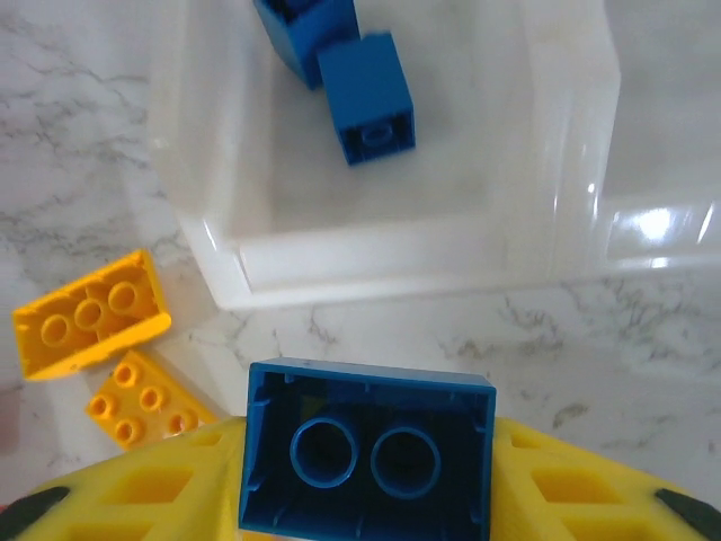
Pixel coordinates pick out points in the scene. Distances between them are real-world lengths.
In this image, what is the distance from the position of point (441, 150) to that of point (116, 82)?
0.179 meters

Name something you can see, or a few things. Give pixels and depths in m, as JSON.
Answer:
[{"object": "containers", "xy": [338, 276], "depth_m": 0.160}]

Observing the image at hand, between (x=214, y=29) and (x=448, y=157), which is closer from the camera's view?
(x=214, y=29)

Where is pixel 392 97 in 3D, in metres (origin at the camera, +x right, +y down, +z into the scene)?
(0.012, -0.068, 0.171)

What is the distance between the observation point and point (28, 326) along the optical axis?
0.186m

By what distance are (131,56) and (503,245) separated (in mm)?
224

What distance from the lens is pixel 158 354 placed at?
0.643 ft

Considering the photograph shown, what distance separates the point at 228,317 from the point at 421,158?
0.112 meters

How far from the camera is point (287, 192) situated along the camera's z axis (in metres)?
0.205

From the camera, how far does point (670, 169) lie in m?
0.182

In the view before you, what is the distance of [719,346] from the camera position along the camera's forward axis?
0.539 feet

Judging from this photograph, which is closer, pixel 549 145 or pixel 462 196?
pixel 549 145

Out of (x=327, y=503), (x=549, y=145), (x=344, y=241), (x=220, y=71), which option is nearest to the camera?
(x=327, y=503)

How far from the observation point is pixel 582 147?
122mm

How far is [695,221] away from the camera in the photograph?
13.8 centimetres

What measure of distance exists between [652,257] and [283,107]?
17.0 cm

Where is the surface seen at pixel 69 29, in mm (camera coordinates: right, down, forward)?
(-167, -140, 251)

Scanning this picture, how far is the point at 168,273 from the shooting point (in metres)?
0.205
